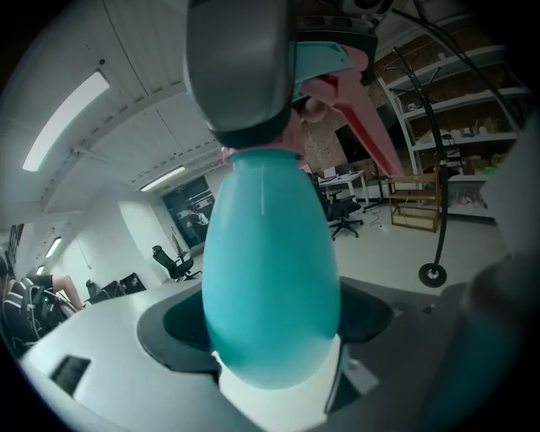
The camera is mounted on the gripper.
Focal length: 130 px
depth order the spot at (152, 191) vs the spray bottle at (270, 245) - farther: The spot at (152, 191).
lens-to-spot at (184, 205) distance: 15 ft.
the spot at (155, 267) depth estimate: 8 ft.
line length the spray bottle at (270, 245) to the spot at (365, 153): 9 ft.
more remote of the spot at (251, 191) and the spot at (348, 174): The spot at (348, 174).
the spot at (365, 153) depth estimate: 6 ft.
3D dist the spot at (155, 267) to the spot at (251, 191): 12 ft.
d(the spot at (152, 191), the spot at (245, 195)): 18 ft.
